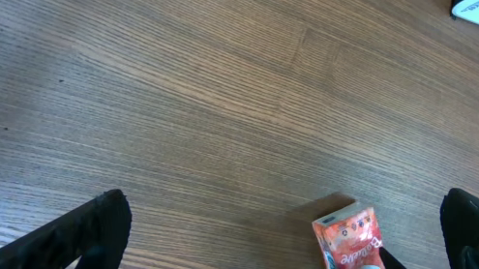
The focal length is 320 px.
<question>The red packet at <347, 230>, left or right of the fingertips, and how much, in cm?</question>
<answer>Right 5.1 centimeters.</answer>
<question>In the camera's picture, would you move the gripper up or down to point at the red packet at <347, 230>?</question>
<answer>Down.</answer>
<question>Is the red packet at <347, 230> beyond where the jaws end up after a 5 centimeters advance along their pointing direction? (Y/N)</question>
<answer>Y.</answer>
